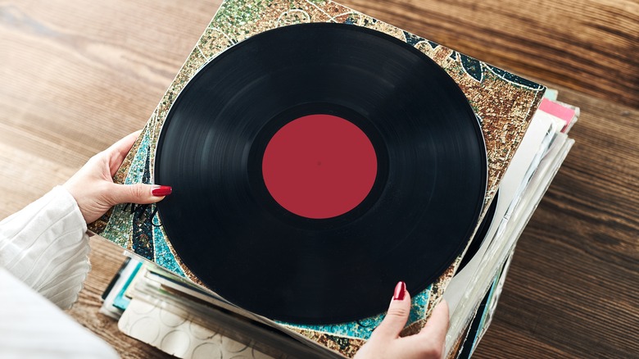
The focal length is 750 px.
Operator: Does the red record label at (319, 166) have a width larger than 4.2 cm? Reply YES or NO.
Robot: YES.
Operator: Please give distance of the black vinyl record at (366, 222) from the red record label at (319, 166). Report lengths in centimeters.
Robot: 6.7 cm.
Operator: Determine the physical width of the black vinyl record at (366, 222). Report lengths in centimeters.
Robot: 29.2 cm.
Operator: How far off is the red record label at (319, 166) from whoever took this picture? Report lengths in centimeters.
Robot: 67.7 cm.
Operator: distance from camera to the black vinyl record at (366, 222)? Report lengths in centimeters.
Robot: 65.5 cm.
